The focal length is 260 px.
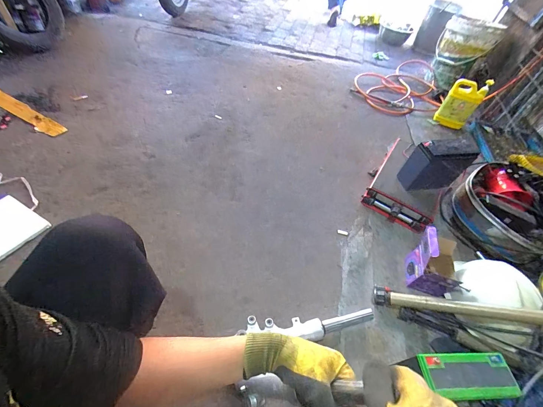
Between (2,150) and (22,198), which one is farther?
(2,150)

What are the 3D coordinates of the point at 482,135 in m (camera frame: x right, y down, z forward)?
(1.097, -0.355, 1.372)

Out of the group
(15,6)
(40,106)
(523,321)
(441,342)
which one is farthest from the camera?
(15,6)

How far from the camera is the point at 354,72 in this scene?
70.21 inches

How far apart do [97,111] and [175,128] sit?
38.0 centimetres

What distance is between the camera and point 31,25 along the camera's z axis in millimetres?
1658

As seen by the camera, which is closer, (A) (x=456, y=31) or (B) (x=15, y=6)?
(A) (x=456, y=31)

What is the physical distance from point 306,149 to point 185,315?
2.658 ft

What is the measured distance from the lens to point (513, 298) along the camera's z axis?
0.664 m

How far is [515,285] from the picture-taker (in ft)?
2.221

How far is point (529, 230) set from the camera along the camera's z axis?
874mm

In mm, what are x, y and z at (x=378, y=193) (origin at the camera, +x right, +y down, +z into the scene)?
(381, -36, 937)

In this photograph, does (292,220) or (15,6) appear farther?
(15,6)

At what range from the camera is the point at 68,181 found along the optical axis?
3.097 ft

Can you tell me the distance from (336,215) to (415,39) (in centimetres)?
194.9

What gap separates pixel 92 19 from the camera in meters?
2.080

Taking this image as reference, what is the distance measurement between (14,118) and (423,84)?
7.418ft

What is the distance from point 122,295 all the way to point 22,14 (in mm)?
2352

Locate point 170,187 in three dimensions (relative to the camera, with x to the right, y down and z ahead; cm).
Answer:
(-36.9, -5.9, 95.6)

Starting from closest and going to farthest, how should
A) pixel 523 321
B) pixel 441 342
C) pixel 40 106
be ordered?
pixel 523 321, pixel 441 342, pixel 40 106

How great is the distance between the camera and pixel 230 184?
3.262 ft

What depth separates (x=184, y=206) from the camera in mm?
896

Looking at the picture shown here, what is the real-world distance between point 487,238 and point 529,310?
294 mm
